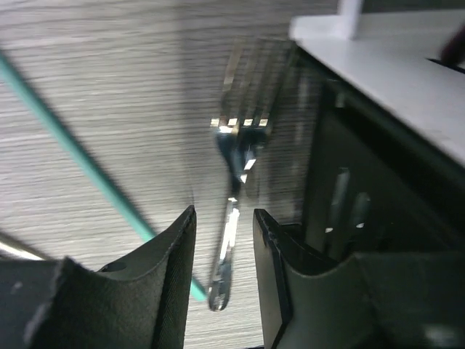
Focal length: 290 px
Camera view: the teal stick left or right of the gripper?
A) right
B) left
=> B)
Give me the depth of the teal stick.
A) 38.7 cm
B) 20.3 cm
C) 5.6 cm
D) 10.6 cm
=> D)
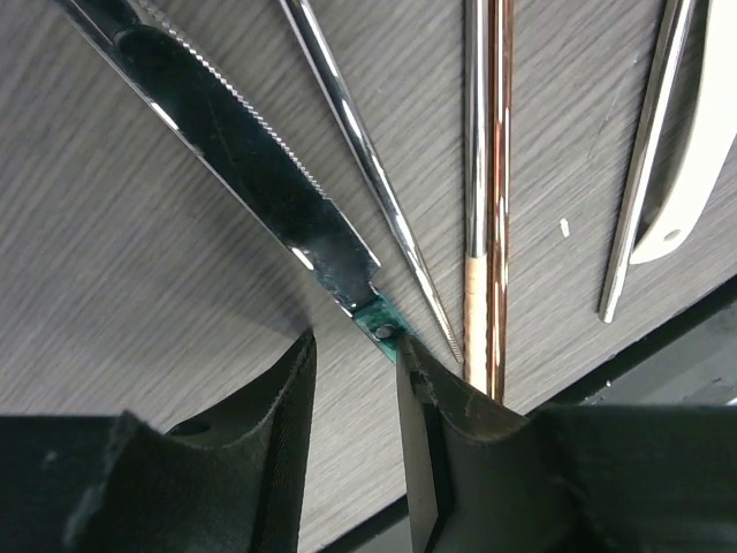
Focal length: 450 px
Camera view: the knife seen at (159, 62) left or right of the gripper?
A) right
B) left
=> B)
Give me the depth of the knife seen at (159, 62).
A) 3.7 cm
B) 5.7 cm
C) 8.8 cm
=> C)
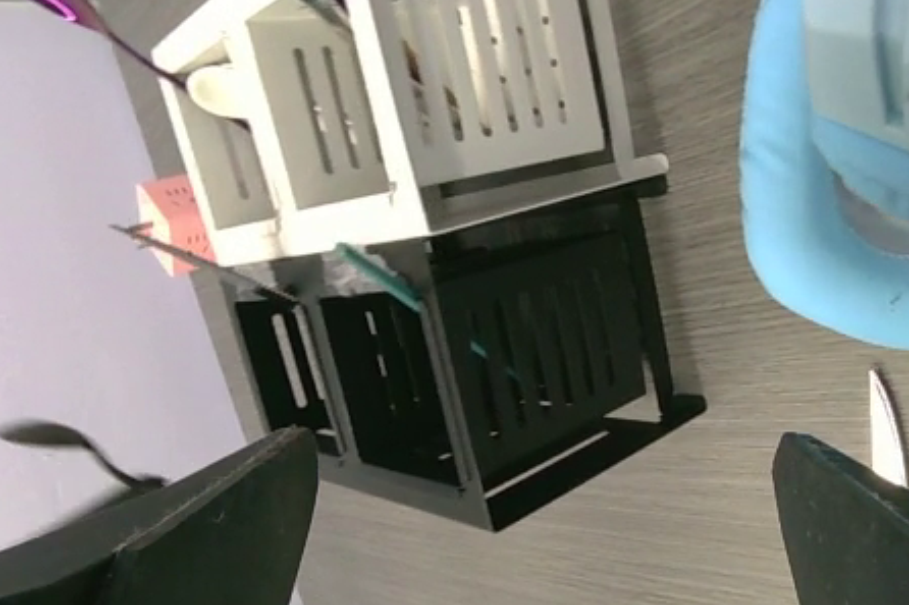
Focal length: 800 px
Camera view: the knife seen at (885, 430) left or right of the gripper?
A) left
B) right
=> B)
Give me the depth of the knife seen at (885, 430).
A) 16.9 cm
B) 30.5 cm
=> B)
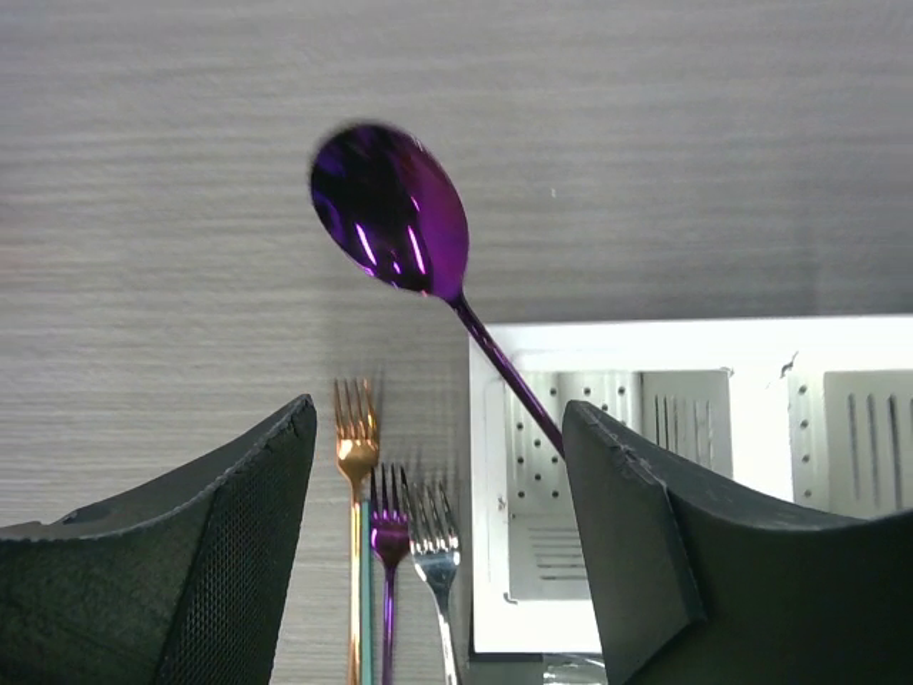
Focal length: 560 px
Camera view: the fork seen at (357, 420) left or right of the gripper?
A) right
B) left
=> B)
Give me the depth of the fork seen at (357, 420).
A) 31.5 cm
B) 46.0 cm
=> A)
